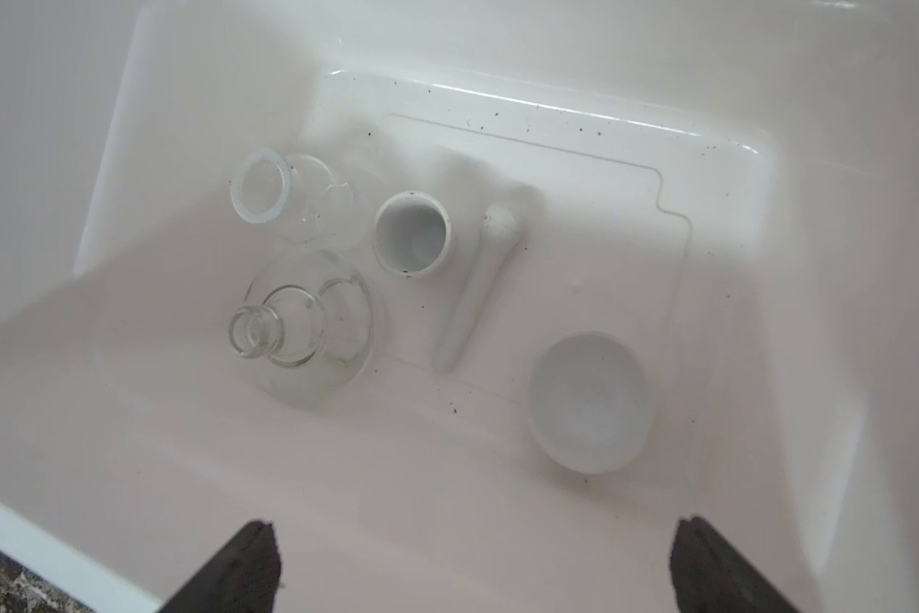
Which side edge of the image, left or right, would the flask reach first if pushed sideways along the shortest route out? -> left
Wiping the photo from its right edge toward its left edge, which gets reached sooner, the pestle or the flask? -> the pestle
Would the white bin at (82, 60) sit on the right once the photo is rotated through 180 degrees? -> yes
Cutting away the image from the top down, is the white cup gone before the flask? -> yes
Would tapping the white bin at (82, 60) from the right move it closer to the middle of the image? -> no
